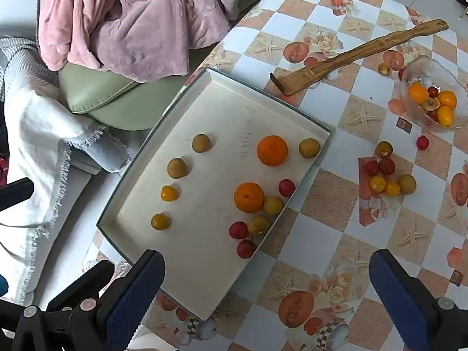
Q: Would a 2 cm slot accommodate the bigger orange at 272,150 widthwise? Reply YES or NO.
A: NO
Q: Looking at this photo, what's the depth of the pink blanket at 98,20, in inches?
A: 17.1 in
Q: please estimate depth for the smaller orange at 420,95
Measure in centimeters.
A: 29.7 cm
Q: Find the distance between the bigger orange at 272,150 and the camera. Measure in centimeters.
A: 29.6 cm
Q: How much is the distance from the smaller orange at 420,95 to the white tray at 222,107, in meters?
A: 0.303 m
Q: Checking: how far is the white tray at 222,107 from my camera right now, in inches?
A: 13.6 in
